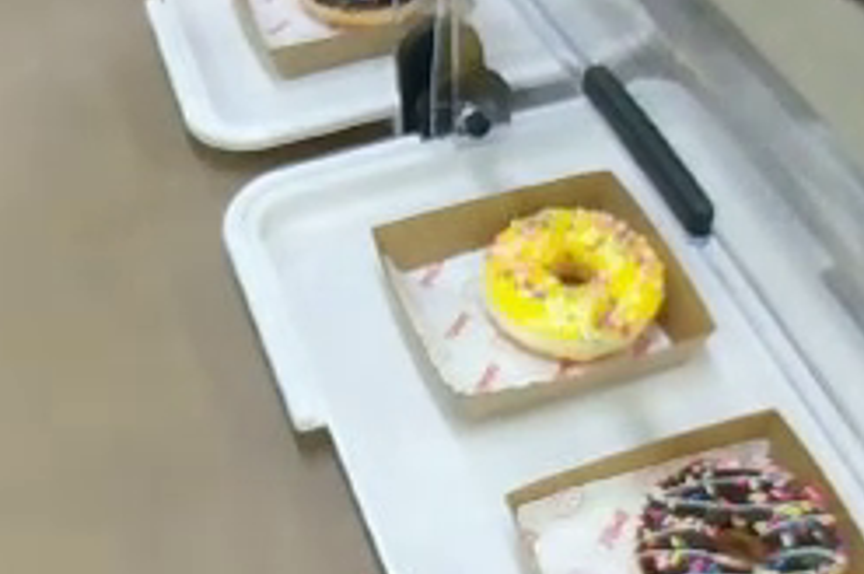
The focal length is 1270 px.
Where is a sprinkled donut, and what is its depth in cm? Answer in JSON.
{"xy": [739, 544], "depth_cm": 52.6}
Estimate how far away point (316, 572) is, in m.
0.585
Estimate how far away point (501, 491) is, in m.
0.593
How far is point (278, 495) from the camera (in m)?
0.612
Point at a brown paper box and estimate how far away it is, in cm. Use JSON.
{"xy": [414, 243], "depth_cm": 68.3}
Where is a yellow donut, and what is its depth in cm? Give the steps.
Location: (578, 281)
Endpoints: (487, 283), (662, 283)
Apparent size = 662 - 487 = 175 px
Real size ~ 9.0 cm
Depth = focal length * real size / apparent size = 1270 * 9.0 / 175 = 65.3 cm
